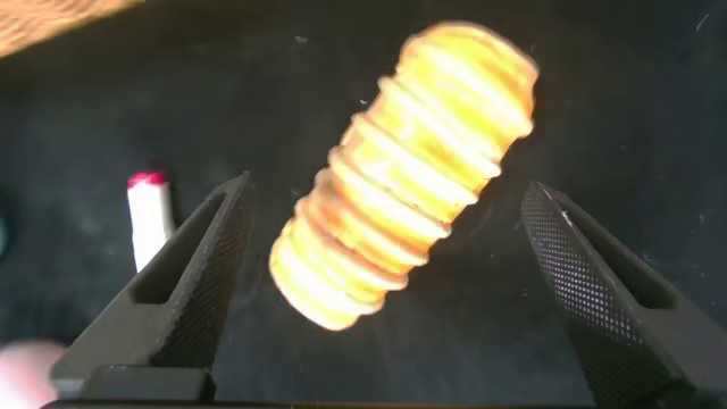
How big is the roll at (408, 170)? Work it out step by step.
Physical span ≈ 14.1 cm
Edge pixels: (307, 317), (501, 38)
Apparent span = sqrt((501 - 307)^2 + (317 - 38)^2) = 340 px
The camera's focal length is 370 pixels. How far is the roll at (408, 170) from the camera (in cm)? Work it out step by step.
Distance from the camera = focal length * physical span / apparent span = 370 * 14.1 / 340 = 15.3 cm
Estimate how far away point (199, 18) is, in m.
0.17
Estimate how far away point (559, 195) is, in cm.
11.0
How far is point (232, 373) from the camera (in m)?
0.23
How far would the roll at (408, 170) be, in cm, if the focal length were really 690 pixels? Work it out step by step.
Distance from the camera = focal length * physical span / apparent span = 690 * 14.1 / 340 = 28.6 cm
